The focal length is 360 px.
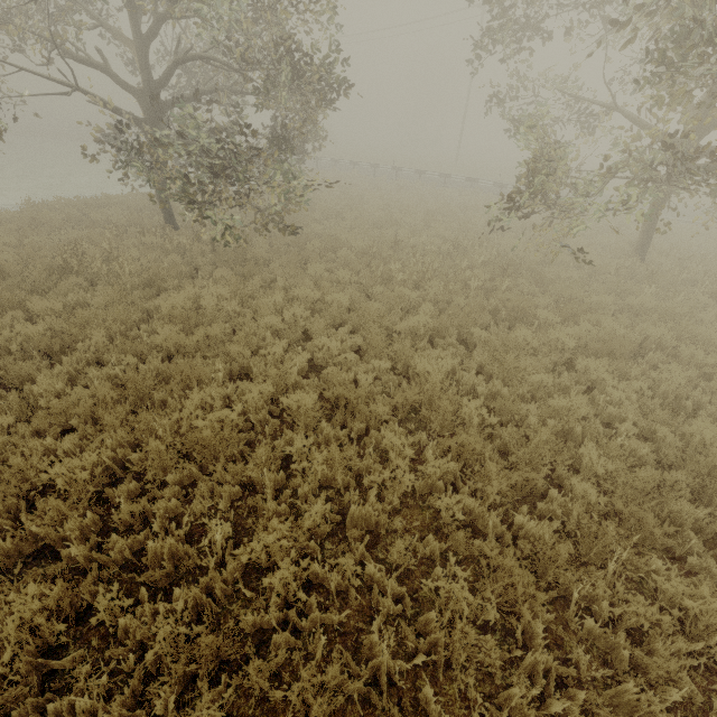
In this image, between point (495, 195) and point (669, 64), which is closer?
point (669, 64)

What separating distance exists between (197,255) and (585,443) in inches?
412

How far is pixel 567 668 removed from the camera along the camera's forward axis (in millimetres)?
3191

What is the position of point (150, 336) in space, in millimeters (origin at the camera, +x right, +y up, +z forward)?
(-3879, 408, 6691)

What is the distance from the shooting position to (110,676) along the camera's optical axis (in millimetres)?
2996

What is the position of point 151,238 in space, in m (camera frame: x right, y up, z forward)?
(-6.37, 3.71, 11.05)

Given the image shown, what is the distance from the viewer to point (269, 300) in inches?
324

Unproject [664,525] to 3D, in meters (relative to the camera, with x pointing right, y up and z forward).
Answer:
(3.26, -1.78, 3.82)

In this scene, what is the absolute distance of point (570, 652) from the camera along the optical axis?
3.29 meters

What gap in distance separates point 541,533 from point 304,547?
8.50 ft

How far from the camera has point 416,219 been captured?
1622 centimetres

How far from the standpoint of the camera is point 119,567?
371cm

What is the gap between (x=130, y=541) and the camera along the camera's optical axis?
3.73 metres

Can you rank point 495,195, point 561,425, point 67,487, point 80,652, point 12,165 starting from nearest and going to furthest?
point 80,652
point 67,487
point 561,425
point 495,195
point 12,165

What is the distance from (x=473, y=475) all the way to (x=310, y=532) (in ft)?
6.98

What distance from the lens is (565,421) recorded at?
5402mm

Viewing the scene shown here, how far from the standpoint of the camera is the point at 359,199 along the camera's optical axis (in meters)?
19.0

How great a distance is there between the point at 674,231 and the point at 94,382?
72.5 feet

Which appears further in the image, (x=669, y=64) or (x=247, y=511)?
(x=669, y=64)

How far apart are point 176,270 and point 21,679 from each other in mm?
8565

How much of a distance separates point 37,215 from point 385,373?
1416 cm

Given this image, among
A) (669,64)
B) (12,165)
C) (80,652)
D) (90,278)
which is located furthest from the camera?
(12,165)

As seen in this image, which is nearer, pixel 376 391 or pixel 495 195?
pixel 376 391
